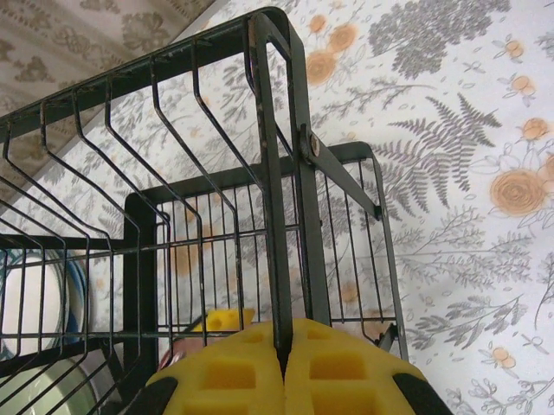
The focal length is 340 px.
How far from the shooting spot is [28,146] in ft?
1.831

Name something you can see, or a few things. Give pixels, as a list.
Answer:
- dish rack [291,199]

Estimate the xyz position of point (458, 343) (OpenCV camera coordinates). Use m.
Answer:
(0.158, 0.121, 0.296)

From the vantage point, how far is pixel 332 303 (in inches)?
13.56

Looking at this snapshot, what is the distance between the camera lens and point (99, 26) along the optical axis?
1.461 ft

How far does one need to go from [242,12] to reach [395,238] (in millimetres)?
346

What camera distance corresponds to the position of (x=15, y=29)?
1.330 feet

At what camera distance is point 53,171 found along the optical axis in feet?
1.845

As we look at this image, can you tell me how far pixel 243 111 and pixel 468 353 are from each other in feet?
1.140

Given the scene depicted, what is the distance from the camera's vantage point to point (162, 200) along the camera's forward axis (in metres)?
0.398

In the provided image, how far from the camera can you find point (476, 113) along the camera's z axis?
313 mm

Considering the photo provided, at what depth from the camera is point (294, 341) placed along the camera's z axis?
0.077m

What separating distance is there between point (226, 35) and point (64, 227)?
529mm

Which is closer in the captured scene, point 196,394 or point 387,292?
point 196,394

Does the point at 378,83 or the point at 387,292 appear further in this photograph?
the point at 378,83

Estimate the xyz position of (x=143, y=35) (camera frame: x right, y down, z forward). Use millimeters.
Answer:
(-197, -248, 484)

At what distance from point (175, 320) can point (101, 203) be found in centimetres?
21.6

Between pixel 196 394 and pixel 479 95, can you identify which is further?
pixel 479 95
